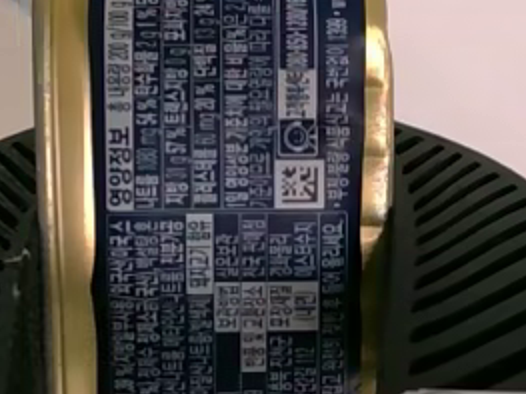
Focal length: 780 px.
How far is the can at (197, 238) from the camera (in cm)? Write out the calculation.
True span ≈ 4.5 cm
Edge pixels: (42, 242), (380, 235)
Span in the image = √((380 - 42)² + (242 - 235)²) = 338 px
Depth = focal length × true span / span in the image = 780 × 4.5 / 338 = 10.4 cm
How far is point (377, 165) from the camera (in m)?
0.105
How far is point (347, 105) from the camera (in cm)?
10.4
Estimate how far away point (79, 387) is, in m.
0.103
